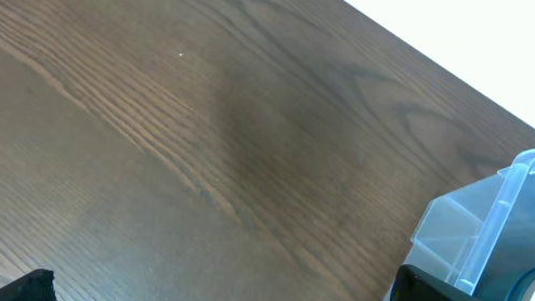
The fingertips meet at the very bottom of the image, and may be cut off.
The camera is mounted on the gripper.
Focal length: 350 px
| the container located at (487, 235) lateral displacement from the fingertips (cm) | right 22 |
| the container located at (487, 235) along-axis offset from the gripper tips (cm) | 16 |
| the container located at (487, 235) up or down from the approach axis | down |
